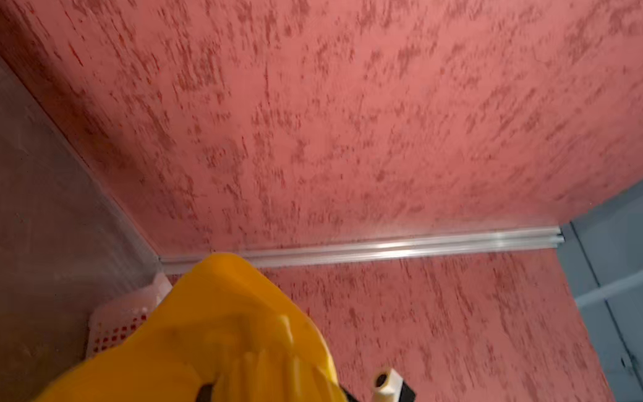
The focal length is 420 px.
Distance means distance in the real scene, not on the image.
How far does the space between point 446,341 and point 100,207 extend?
79.0 centimetres

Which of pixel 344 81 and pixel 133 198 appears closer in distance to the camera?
pixel 344 81

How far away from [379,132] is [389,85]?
3.96 inches

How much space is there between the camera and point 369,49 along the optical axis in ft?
1.550

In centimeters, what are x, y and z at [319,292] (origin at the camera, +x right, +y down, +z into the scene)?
(-1.7, 20.1, 104.0)

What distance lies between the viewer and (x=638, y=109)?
665 mm

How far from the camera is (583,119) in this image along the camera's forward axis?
0.667m

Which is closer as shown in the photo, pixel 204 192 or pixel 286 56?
pixel 286 56

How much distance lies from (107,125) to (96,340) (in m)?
0.275

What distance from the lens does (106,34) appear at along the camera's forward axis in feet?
1.270

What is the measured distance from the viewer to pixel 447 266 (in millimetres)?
1098

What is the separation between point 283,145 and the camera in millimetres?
620

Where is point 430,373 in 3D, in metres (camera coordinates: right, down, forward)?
(0.215, 0.342, 0.999)

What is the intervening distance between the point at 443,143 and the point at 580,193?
39.3cm

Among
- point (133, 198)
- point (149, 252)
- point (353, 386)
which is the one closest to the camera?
point (133, 198)

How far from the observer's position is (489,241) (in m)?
1.102

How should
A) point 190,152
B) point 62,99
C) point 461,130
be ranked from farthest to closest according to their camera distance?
point 461,130, point 190,152, point 62,99

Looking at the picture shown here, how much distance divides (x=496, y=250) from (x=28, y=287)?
101.5cm

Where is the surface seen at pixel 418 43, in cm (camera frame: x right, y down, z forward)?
(10.0, -16.2, 47.7)

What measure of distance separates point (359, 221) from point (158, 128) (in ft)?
1.658

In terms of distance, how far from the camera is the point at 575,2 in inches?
18.26

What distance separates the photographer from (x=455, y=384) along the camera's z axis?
3.271 ft

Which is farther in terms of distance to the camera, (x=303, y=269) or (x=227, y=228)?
(x=303, y=269)
